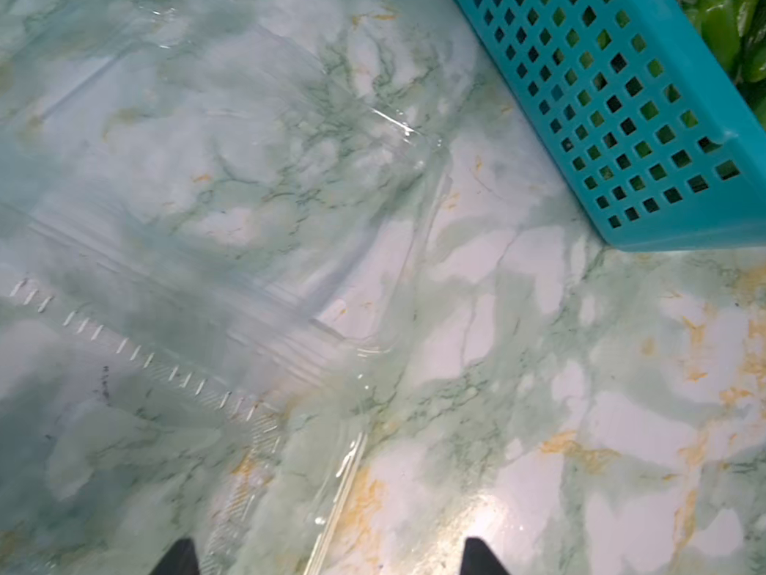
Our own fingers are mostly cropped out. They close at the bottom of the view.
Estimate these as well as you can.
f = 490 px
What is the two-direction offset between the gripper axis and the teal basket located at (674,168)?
right: 137 mm and up: 40 mm
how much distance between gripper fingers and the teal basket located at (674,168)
191 mm
